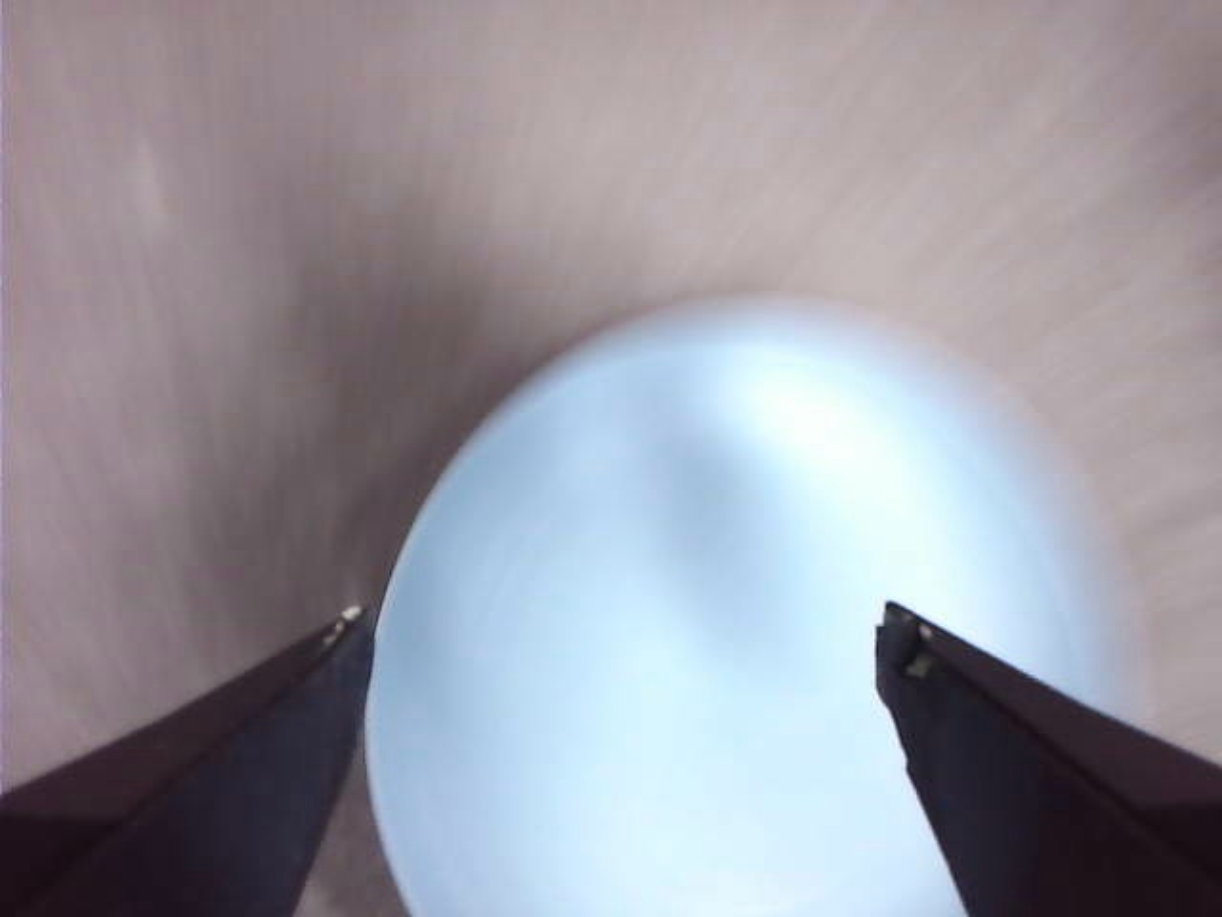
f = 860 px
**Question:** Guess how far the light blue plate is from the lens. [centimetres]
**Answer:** 26.1

